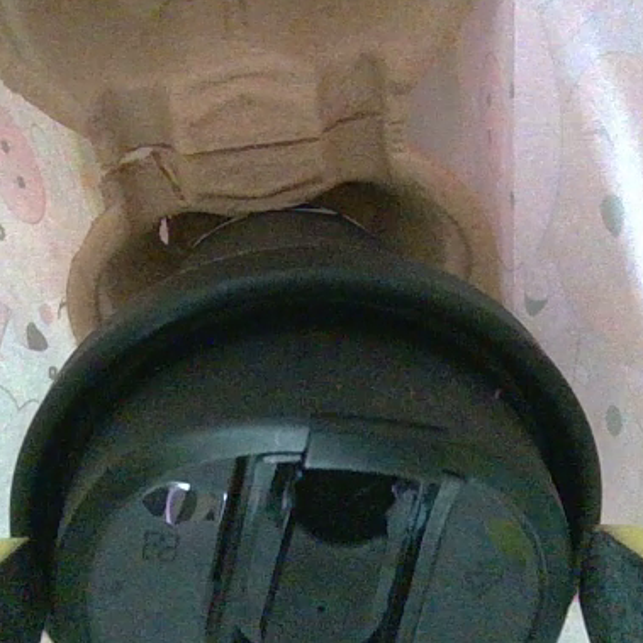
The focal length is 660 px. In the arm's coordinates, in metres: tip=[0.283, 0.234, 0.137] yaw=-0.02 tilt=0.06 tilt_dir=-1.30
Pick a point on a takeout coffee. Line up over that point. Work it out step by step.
Takeout coffee: pixel (296, 346)
Going straight down, the gripper lands at: (312, 563)
Offset right in the image ≈ -0.002 m
Offset up in the image ≈ 0.031 m
Image right, in the arm's axes = (cos(yaw), sin(yaw)) = (cos(-0.02), sin(-0.02)) = (1.000, -0.020)
Image up, in the arm's axes = (-sin(yaw), cos(yaw)) = (0.020, 1.000)
Move = offset right × image right + offset up × image up = -0.002 × (1.000, -0.020) + 0.031 × (0.020, 1.000) = (-0.001, 0.031) m
Goal = tip + move = (0.283, 0.234) + (-0.001, 0.031) = (0.282, 0.265) m
Distance to move = √((-0.001)² + 0.031²) = 0.031 m
Lined up before moving (within 0.02 m)? 0.031 ≥ 0.02, so no
